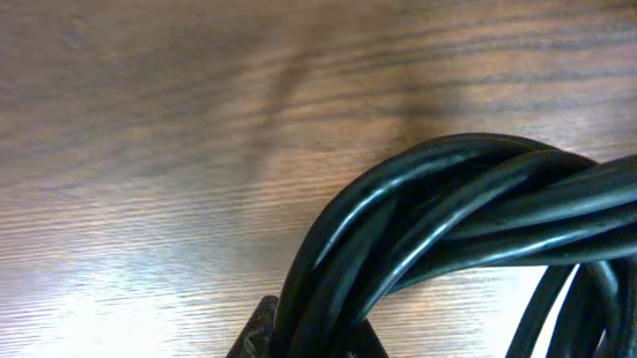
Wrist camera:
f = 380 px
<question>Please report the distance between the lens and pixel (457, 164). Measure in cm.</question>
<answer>The camera is 8.6 centimetres from pixel (457, 164).</answer>
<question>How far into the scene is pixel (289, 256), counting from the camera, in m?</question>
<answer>Pixel (289, 256) sits about 0.162 metres away.</answer>
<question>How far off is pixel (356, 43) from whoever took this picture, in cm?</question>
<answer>13.9 centimetres from the camera.</answer>
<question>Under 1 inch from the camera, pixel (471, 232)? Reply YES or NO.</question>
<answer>NO</answer>
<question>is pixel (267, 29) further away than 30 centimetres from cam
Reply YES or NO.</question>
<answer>NO</answer>
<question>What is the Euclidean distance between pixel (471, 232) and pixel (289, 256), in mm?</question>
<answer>Estimated: 96 millimetres.</answer>
